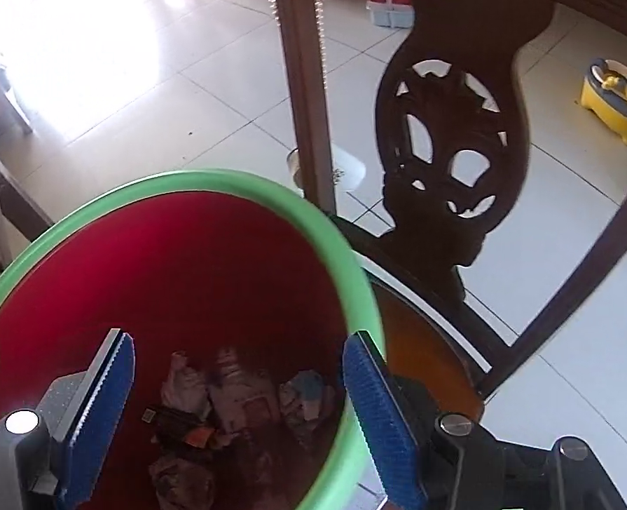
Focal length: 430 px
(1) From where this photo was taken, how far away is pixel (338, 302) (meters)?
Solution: about 0.203 m
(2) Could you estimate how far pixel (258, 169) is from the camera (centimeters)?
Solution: about 136.6 cm
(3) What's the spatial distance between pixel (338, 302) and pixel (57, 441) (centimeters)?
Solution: about 15.0 cm
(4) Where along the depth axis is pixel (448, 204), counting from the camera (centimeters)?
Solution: about 41.8 cm
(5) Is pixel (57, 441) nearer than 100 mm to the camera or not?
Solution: yes
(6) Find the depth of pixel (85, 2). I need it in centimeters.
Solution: about 278.2 cm
